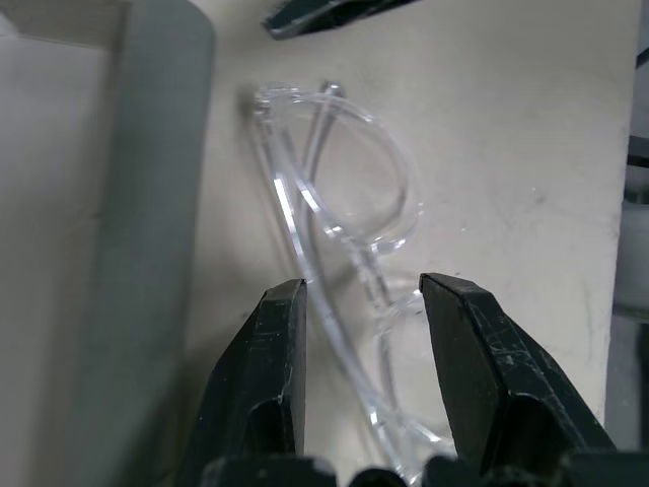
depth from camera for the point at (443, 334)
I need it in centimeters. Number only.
8.9

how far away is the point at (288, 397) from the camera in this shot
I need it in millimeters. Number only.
64

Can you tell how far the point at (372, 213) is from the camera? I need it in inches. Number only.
5.4

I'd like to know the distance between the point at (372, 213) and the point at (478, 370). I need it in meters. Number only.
0.076

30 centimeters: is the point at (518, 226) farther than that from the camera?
No

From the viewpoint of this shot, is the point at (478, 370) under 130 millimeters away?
Yes

